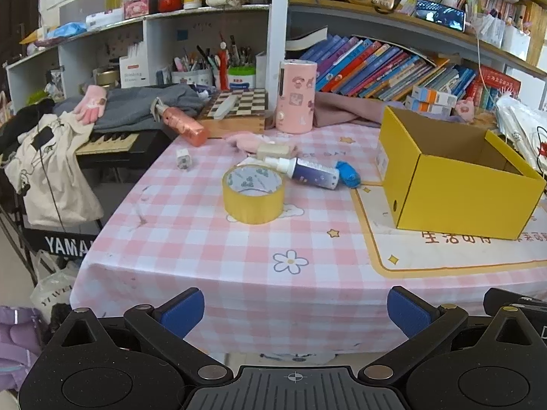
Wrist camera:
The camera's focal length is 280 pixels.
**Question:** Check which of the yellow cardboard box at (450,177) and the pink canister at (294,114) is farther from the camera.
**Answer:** the pink canister

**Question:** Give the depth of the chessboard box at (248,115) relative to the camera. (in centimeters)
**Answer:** 55 centimeters

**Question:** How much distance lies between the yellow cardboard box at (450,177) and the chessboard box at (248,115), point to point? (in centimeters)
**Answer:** 41 centimeters

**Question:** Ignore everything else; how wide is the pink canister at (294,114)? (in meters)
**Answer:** 0.08 meters

